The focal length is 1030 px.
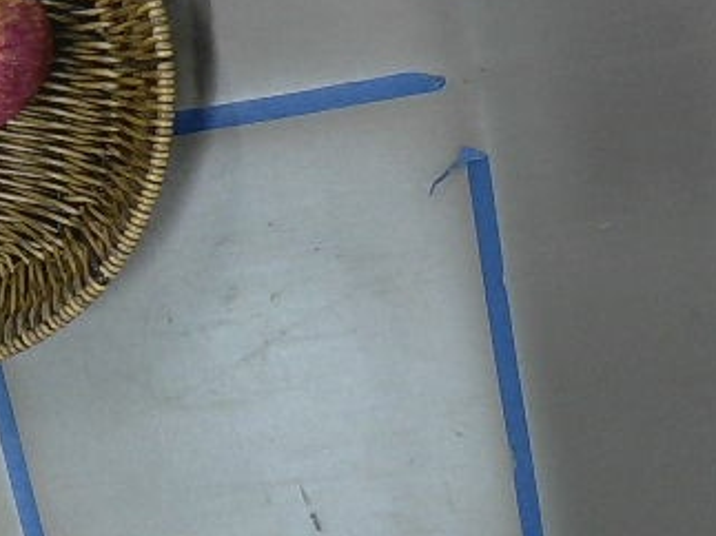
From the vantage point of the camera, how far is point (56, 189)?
1.511ft

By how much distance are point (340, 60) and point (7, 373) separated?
20.9 cm

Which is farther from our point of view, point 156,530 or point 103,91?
point 156,530

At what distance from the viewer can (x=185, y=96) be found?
0.454 meters

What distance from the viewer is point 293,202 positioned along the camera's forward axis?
17.96 inches

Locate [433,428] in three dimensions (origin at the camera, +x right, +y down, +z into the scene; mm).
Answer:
(34, 73, 465)

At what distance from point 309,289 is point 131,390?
0.316ft

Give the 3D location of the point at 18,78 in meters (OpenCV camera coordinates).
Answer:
(-0.128, -0.072, 0.404)

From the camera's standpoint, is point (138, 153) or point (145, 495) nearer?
point (138, 153)

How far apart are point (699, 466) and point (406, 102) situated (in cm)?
20.9

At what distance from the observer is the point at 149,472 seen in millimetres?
483

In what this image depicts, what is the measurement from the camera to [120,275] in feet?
1.541

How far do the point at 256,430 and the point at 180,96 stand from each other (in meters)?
0.153

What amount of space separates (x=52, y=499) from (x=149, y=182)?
6.74 inches

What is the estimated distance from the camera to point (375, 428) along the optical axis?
0.468 metres

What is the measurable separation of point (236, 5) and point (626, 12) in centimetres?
16.4

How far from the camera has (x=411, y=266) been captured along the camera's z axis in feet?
1.493

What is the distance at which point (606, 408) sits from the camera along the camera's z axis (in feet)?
1.496

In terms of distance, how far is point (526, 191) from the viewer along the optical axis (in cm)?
44.5

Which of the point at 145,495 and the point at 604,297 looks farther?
the point at 145,495

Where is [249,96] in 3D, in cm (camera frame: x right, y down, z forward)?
(-4.6, -7.4, 45.1)
